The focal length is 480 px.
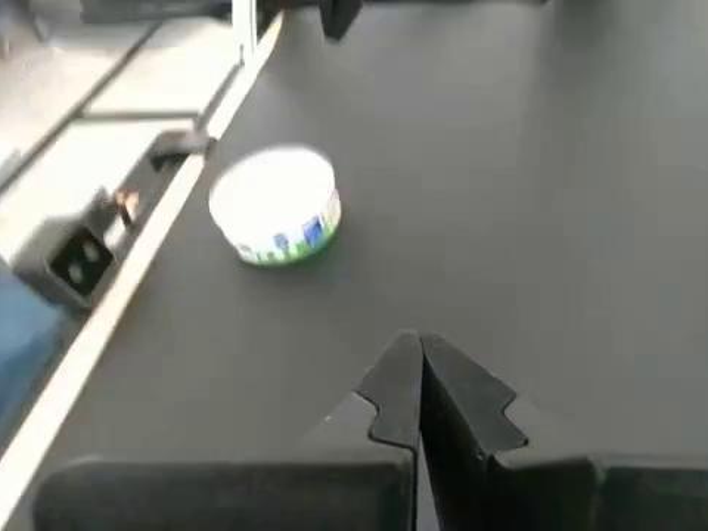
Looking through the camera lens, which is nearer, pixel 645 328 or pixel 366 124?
pixel 645 328

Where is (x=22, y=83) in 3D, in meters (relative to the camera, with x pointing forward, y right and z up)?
(2.551, -1.711, 0.943)

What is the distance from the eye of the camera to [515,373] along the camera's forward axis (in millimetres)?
245

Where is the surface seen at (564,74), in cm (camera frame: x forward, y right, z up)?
(40.3, 18.2, 16.5)

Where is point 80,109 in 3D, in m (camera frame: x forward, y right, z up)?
(2.254, -1.255, 0.715)

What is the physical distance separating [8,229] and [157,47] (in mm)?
1307

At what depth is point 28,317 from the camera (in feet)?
1.93

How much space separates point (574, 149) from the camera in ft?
1.12

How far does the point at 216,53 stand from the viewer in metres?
2.40

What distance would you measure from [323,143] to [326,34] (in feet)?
0.45

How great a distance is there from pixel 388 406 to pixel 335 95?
0.42 metres

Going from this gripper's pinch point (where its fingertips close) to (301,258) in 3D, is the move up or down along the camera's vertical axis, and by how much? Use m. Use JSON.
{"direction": "up", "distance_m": 0.024}

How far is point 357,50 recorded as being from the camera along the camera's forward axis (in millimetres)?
491

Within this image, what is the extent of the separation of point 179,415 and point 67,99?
2.59 metres

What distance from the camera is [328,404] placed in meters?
0.25

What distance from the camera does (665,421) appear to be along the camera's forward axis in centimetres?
21.6

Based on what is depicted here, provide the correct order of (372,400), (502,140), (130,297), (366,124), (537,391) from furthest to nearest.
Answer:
(366,124) → (502,140) → (130,297) → (537,391) → (372,400)

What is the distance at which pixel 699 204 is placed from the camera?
0.29 meters

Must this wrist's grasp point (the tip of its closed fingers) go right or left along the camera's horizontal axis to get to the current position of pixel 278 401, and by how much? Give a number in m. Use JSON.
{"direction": "left", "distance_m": 0.057}

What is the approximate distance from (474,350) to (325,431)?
0.21 m

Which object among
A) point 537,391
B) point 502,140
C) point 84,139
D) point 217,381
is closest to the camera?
point 537,391

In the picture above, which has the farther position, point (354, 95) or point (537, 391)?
point (354, 95)

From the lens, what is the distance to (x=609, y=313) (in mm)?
256

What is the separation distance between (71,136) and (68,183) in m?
0.35

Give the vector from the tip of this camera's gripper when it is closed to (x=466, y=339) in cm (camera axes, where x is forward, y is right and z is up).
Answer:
(15.4, 4.7, -2.2)

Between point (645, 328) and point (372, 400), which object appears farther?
point (645, 328)

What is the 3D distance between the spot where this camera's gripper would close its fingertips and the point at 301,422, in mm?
161
